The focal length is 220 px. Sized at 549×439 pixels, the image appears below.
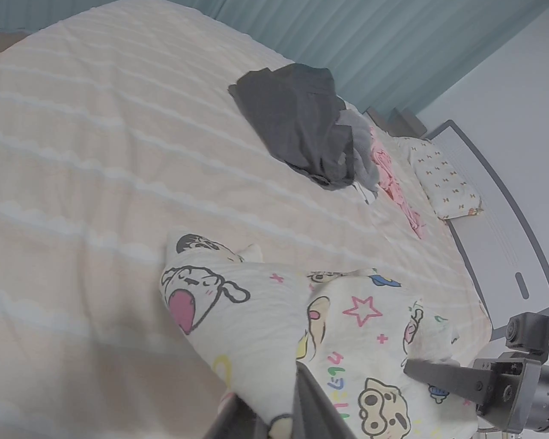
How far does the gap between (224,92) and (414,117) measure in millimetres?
1866

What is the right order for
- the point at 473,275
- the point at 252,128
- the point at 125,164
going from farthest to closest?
the point at 473,275, the point at 252,128, the point at 125,164

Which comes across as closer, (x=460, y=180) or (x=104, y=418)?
(x=104, y=418)

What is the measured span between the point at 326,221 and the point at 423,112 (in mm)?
1976

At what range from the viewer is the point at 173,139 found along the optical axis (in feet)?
0.923

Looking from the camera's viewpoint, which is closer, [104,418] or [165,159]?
[104,418]

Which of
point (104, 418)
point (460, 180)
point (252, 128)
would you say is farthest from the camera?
point (460, 180)

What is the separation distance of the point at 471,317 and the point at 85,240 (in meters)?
1.186

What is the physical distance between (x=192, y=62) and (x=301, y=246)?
480 millimetres

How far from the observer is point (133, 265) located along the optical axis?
0.166 meters

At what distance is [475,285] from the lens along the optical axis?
0.964 metres

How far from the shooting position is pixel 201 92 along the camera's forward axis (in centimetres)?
39.1

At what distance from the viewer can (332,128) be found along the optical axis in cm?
39.7

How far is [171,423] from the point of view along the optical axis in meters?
0.112

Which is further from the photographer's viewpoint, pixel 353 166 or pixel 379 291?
pixel 353 166

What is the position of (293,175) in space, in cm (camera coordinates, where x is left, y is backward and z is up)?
(-3.5, -39.8, 7.9)

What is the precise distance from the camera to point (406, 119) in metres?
1.634

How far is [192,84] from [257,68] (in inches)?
13.29

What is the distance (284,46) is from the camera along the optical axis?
1240mm

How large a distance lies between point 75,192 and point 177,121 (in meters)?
0.185

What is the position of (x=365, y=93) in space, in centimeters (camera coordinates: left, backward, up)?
(-69.9, -156.5, 100.3)

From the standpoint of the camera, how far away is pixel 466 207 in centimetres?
107.5

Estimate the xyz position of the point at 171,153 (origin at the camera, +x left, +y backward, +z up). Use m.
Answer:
(0.129, -0.266, 0.086)
